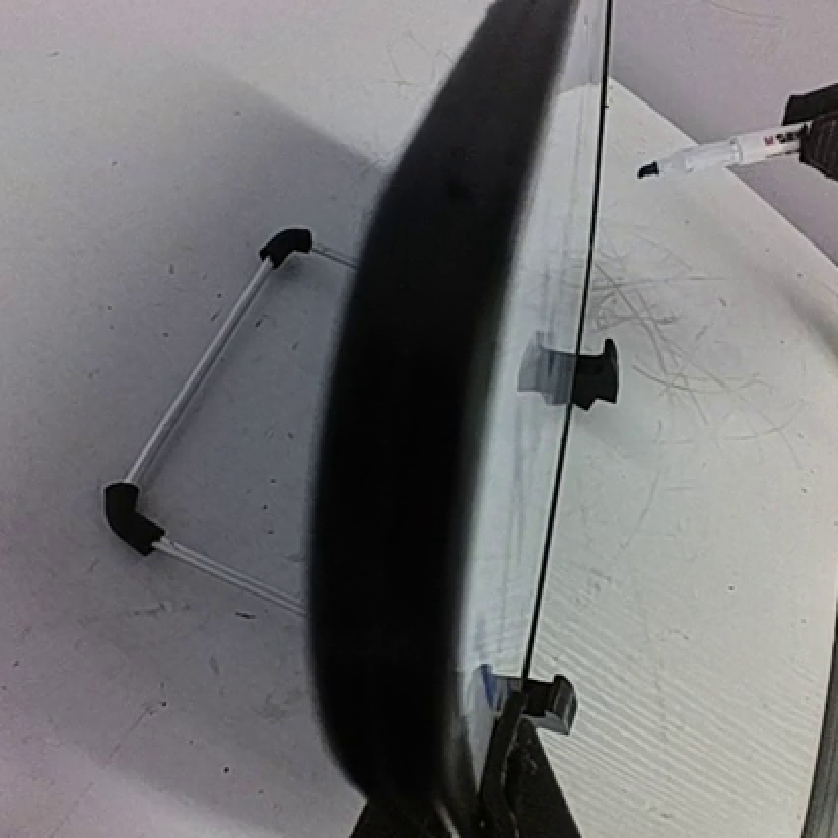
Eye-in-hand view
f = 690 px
Moving straight along its axis, the tool tip reaches the level of the white marker @ column 751, row 149 after 15.9 cm.
The left-right offset of the white marker @ column 751, row 149 with respect to the end effector is 9.3 cm to the right.
To bring the jaws onto the white marker @ column 751, row 149 vertically in the wrist view, the gripper should travel 7.1 cm up.
